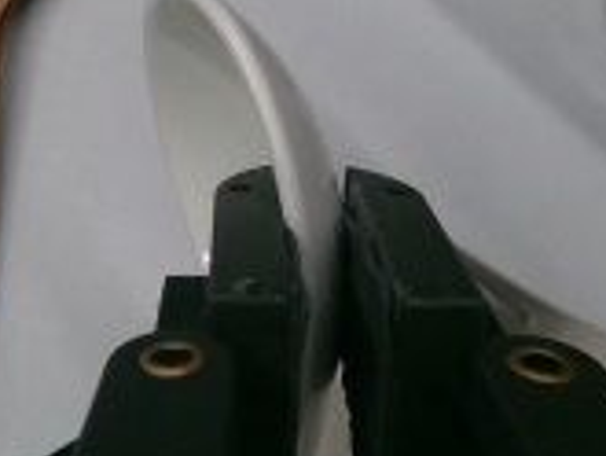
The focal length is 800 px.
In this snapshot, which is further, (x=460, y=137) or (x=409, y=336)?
(x=460, y=137)

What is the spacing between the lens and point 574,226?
17.8 cm

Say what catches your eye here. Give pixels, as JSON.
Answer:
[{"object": "white spoon", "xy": [236, 108]}]

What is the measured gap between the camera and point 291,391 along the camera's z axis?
7.3 cm

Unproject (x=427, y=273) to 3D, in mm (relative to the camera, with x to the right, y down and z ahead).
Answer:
(11, 4, 76)

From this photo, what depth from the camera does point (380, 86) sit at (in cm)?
19.5

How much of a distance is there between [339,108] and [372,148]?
1.3 cm

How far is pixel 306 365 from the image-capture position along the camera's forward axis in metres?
0.085

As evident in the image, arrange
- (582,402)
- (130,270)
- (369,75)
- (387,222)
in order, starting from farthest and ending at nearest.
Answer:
1. (369,75)
2. (130,270)
3. (387,222)
4. (582,402)

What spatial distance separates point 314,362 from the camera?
85 millimetres

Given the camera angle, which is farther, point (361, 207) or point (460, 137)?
point (460, 137)

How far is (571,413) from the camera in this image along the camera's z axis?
0.063 metres

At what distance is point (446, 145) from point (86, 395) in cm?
9.7

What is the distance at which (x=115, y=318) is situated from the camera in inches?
6.73

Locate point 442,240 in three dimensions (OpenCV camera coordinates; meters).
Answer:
(0.014, 0.001, 0.083)

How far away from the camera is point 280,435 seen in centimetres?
7.3

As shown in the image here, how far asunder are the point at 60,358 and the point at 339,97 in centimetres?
8.8

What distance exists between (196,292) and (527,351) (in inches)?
1.37
